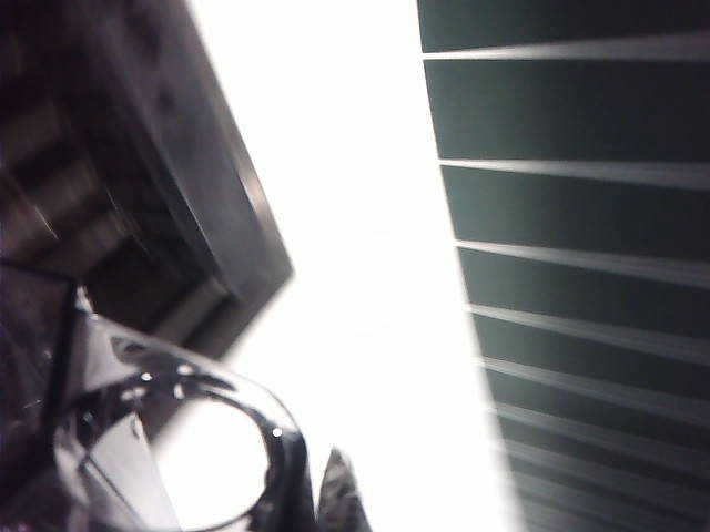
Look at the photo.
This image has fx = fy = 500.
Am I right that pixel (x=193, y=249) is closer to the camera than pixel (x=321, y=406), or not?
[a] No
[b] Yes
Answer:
b
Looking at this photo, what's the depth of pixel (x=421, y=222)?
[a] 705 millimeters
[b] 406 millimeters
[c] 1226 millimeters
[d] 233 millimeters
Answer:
b
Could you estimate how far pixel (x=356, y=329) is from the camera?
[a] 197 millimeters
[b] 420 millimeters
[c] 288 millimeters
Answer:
b
